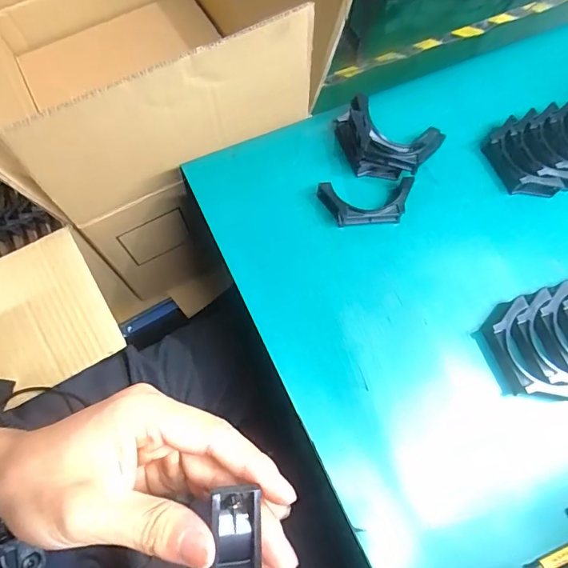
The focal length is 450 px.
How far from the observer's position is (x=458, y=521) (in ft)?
1.152

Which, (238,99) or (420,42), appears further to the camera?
(420,42)

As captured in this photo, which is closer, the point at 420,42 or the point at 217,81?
the point at 217,81

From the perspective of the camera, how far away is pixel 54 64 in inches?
28.48

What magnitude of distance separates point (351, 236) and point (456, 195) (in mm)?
119

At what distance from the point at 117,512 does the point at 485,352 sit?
325 millimetres

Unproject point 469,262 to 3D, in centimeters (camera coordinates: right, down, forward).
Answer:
(17.7, -2.0, 43.1)

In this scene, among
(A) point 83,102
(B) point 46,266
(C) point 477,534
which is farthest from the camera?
(B) point 46,266

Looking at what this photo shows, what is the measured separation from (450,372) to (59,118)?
15.77 inches

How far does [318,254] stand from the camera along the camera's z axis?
1.439ft

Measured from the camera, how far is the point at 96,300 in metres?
0.518

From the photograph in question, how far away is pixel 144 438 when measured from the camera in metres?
0.204

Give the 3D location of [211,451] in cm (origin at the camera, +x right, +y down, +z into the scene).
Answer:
(-3.2, 7.3, 19.7)

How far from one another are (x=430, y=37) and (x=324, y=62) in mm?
1233

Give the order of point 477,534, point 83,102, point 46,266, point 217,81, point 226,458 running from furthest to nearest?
point 46,266, point 217,81, point 83,102, point 477,534, point 226,458

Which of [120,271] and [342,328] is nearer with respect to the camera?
[342,328]

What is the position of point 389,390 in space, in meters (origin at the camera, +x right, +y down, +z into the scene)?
(0.091, 0.092, 0.387)

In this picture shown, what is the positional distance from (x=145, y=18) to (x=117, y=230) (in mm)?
418

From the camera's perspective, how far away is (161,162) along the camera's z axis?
49.3cm

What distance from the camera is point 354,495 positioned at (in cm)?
35.7

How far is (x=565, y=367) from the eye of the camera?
0.375m

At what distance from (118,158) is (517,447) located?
17.97 inches

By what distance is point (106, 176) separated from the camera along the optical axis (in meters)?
0.471
